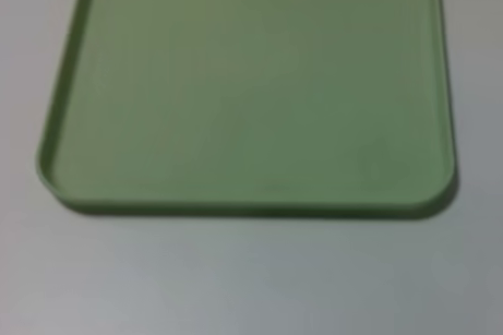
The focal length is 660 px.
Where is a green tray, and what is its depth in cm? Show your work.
Pixel: (223, 88)
Edges: (56, 90), (447, 90)
Apparent size = 447 − 56 = 391 px
Physical size ≈ 27.0 cm
Depth = focal length × physical size ÷ apparent size = 660 × 27.0 ÷ 391 = 45.6 cm
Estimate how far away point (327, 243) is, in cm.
41.4
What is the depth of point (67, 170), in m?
0.434
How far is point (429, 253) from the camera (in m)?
0.413
